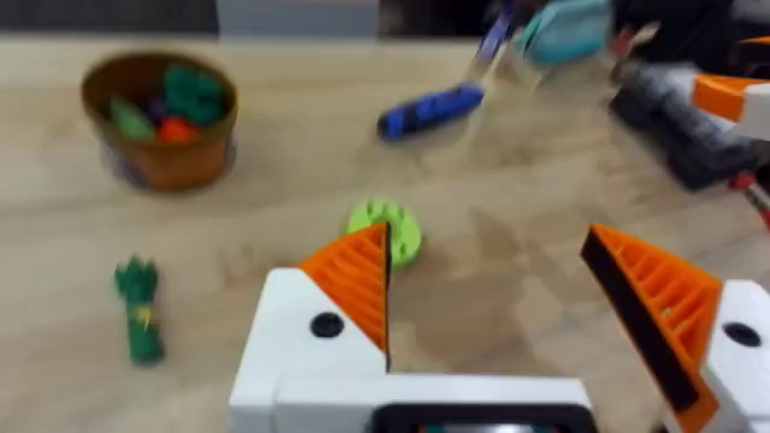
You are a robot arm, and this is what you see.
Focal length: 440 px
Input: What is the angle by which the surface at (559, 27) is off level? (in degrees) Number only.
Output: 66
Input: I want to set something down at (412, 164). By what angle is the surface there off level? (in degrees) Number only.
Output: 0
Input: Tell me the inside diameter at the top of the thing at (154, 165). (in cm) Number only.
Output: 13.1
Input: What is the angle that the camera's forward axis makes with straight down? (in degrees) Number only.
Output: 40
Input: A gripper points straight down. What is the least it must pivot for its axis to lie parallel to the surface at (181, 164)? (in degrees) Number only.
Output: 9
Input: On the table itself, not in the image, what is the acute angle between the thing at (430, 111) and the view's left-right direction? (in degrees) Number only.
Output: 36
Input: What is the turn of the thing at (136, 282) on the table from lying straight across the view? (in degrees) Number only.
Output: 63
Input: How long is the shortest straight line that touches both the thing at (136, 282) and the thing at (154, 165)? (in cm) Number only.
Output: 8.3
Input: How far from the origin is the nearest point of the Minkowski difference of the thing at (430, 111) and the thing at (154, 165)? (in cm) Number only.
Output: 19.8
